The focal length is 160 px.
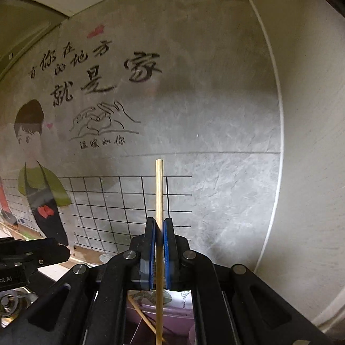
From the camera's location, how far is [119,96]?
0.735 feet

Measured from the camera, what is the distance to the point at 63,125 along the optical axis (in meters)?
0.252

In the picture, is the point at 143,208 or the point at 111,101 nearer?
the point at 111,101

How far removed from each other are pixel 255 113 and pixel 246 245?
225 mm

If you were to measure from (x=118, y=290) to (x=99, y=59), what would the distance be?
0.305 meters

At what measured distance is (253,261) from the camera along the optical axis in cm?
26.8

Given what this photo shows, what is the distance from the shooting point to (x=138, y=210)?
0.275 metres

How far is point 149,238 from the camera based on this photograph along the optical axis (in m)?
0.086

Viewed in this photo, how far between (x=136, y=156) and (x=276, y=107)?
0.228m

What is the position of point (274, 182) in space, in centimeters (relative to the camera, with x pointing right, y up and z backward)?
(16.1, -1.3, -22.2)

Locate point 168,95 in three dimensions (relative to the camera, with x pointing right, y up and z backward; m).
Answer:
(-0.004, 0.110, -0.213)

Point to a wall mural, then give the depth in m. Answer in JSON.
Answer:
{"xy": [35, 169], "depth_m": 0.299}

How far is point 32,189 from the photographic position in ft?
1.058

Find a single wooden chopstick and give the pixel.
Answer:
(160,212)

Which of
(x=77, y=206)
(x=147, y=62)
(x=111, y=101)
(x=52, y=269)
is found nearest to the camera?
(x=147, y=62)

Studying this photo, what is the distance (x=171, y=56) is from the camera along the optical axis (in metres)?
0.195

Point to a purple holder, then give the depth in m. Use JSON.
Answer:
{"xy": [179, 318], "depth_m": 0.187}

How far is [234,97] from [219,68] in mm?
47

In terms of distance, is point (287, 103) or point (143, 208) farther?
point (143, 208)

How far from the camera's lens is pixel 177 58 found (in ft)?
0.640
